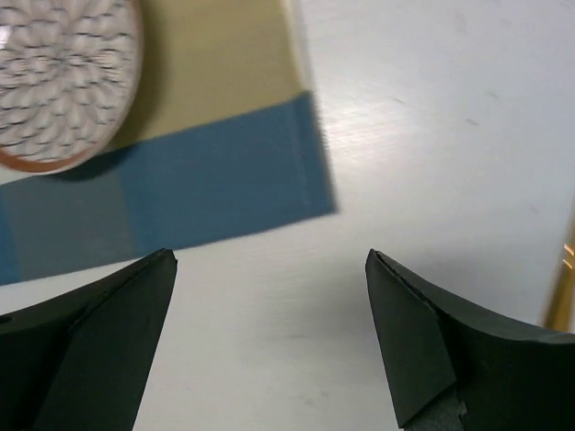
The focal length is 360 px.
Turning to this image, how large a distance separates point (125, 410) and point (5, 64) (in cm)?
38.1

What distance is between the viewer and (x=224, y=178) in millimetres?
296

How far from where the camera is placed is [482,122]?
24.9 cm

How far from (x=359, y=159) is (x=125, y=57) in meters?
0.217

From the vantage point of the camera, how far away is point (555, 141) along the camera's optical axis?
0.786ft

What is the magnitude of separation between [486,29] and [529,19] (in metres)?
0.026

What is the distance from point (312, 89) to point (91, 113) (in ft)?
0.660

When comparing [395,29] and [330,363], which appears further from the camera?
[330,363]

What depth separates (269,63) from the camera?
0.282m

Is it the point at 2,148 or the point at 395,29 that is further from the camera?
the point at 2,148

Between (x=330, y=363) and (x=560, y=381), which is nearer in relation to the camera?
(x=560, y=381)

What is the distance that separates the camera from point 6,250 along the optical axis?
355mm

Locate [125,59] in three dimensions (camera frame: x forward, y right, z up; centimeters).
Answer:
(30.7, -13.9, 13.4)

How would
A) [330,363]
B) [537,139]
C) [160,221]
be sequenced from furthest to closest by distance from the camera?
[160,221] → [330,363] → [537,139]

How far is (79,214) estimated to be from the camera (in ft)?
1.088

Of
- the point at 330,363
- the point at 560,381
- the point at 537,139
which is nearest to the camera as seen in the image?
the point at 560,381

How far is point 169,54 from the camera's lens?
301 mm

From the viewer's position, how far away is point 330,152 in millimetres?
275

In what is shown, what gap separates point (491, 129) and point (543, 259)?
0.096m

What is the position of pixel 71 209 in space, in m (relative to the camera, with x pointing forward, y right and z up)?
(0.333, -0.202, 0.005)

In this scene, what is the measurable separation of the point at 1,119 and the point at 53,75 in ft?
0.227

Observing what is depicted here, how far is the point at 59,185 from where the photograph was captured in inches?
13.19

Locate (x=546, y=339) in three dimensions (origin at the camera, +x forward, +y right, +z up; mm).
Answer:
(61, 44, -21)
